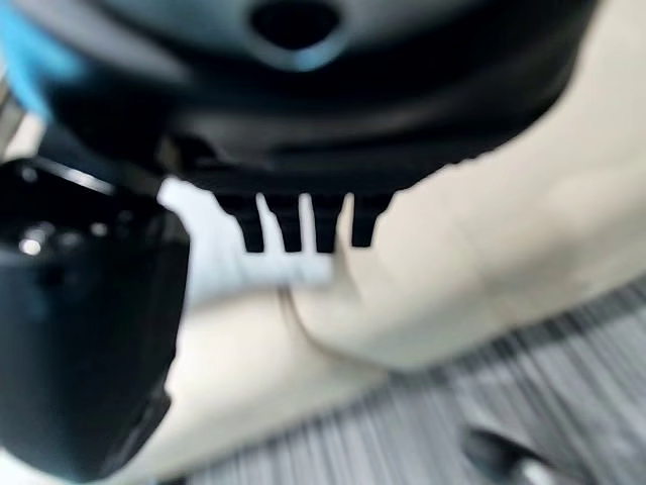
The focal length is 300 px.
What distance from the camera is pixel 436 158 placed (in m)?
0.063

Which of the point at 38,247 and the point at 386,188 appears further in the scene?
the point at 386,188

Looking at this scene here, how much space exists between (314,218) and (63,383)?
0.087 metres

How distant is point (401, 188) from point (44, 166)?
0.075 meters

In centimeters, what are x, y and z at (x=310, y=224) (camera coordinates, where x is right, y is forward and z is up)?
(-1.1, 28.7, 2.6)

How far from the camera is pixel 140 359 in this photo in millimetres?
66

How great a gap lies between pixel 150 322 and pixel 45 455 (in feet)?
0.119

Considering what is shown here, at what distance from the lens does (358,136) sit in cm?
5.6

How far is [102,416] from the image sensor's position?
6.5cm

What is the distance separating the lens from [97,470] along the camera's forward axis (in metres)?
0.071

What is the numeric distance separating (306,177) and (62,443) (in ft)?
0.251

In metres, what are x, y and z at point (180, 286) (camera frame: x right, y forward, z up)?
(-0.034, 0.073, -0.008)

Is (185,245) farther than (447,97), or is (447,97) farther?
(185,245)

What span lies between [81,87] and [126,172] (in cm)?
1.4

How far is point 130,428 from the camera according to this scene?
74 millimetres

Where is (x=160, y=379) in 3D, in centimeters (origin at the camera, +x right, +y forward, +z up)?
(-4.1, 7.7, -3.2)

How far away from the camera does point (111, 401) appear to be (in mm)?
65

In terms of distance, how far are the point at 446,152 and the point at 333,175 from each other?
0.078 ft

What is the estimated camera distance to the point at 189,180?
7.1cm

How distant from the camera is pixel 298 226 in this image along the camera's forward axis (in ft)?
0.420

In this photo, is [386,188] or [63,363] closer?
[63,363]
